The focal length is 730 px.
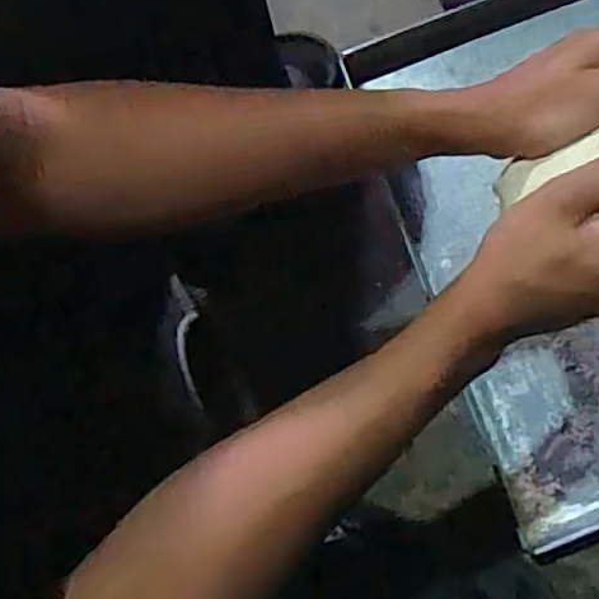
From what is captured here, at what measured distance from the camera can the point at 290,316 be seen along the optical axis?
2.560ft

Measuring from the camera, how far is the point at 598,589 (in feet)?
2.272

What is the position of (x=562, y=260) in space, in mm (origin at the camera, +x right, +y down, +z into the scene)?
(132, -19, 348)

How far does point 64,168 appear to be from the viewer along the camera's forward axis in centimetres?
38.1

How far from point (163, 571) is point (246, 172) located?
196 millimetres

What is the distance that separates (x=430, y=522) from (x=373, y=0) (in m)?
0.545

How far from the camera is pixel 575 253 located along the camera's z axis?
0.344 metres

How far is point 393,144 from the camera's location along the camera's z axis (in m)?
0.405

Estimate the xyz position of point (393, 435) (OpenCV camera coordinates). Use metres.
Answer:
(0.051, 0.068, 0.387)

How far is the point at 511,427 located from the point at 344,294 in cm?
21.6

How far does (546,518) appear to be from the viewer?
0.693 meters

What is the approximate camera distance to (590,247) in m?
0.341

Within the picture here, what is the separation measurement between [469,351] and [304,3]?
1.807 ft

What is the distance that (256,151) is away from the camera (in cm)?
40.4

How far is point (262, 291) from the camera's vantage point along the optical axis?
78.0 cm

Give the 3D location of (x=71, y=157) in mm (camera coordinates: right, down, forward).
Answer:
(-107, -72, 382)
